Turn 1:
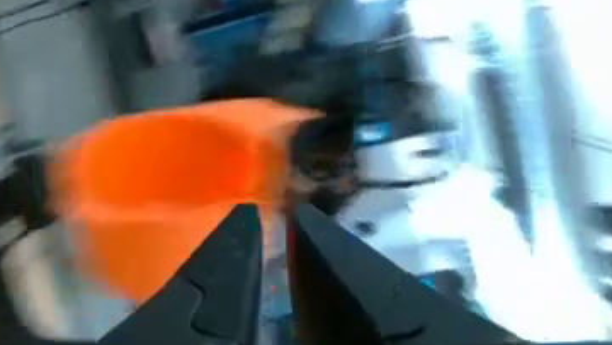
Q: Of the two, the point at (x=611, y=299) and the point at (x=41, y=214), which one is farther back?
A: point at (x=611, y=299)
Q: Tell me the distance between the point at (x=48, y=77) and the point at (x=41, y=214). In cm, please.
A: 217
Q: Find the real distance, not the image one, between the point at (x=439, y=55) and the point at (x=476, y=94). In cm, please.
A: 39
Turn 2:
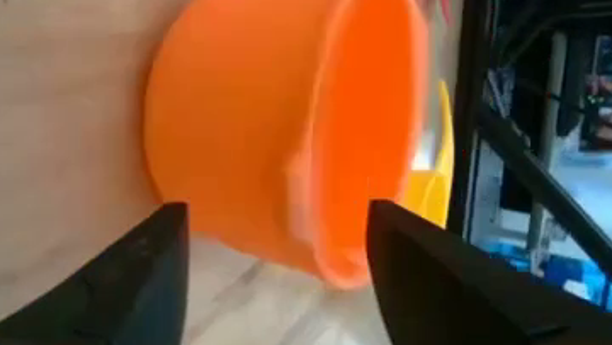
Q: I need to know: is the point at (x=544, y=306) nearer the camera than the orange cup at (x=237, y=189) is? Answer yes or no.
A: yes
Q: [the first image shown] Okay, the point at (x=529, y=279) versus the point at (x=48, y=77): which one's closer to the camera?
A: point at (x=48, y=77)
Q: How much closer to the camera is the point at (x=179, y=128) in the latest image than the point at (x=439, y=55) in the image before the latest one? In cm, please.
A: 404
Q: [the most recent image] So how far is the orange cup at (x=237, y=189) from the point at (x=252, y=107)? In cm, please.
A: 2
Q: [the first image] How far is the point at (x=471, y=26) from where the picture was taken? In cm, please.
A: 406
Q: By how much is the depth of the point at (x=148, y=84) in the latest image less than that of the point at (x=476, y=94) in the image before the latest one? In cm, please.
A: 403
